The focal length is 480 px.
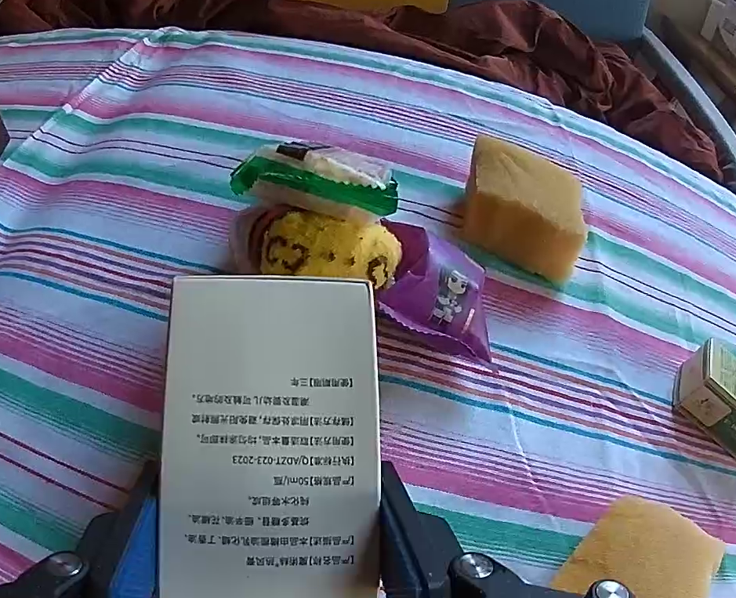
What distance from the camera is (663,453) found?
194mm

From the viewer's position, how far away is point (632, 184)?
321 millimetres

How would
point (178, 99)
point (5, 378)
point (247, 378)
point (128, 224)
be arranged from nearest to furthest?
point (247, 378), point (5, 378), point (128, 224), point (178, 99)

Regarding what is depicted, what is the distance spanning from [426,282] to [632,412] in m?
0.125

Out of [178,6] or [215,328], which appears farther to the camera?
[178,6]

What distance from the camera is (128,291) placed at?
187mm

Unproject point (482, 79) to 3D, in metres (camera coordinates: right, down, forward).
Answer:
(0.104, -0.184, 0.370)

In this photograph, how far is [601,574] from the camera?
122mm

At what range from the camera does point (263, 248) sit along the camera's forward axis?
161mm

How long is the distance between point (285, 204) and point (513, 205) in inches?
4.52

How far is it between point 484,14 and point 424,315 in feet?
1.454

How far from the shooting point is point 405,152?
28.0 centimetres

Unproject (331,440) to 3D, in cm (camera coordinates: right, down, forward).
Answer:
(-0.7, 3.1, 10.2)

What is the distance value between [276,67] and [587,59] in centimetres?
39.3

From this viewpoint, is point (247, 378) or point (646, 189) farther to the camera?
point (646, 189)

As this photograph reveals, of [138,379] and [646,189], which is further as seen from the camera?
[646,189]

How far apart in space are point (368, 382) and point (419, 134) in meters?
0.227

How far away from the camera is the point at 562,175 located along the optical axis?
0.795ft

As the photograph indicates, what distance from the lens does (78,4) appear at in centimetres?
42.5

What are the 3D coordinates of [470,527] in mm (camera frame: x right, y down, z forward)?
(41, 81, 159)

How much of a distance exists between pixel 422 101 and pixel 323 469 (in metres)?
0.287

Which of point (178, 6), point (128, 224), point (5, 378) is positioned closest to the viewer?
point (5, 378)

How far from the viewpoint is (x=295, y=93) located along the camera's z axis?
0.300 m
